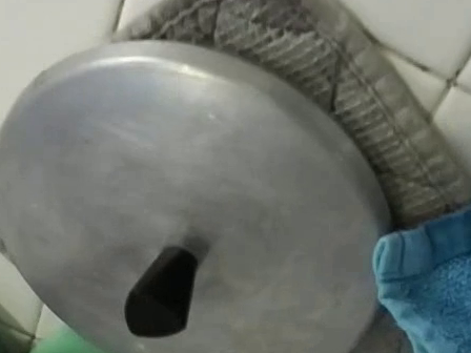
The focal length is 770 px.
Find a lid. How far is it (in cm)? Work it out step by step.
Position in the image: (190, 210)
Opposite edges: (5, 121), (376, 306)
Apparent size = √((376 - 5)² + (306 - 121)²) = 415 px
Real size ≈ 14.7 cm
Depth = focal length · real size / apparent size = 770 · 14.7 / 415 = 27.3 cm
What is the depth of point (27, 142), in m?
0.270
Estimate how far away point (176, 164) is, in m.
0.260
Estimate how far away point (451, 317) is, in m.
0.271
